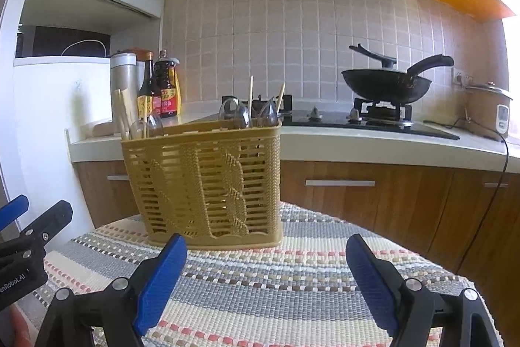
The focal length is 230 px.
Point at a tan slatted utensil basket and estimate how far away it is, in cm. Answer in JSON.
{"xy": [210, 183], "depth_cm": 23.2}
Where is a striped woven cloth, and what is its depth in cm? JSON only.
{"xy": [280, 316], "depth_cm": 17.6}
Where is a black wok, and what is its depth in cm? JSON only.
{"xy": [387, 81], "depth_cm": 52.3}
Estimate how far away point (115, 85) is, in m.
0.407
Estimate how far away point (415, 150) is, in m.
0.378
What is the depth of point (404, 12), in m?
0.703
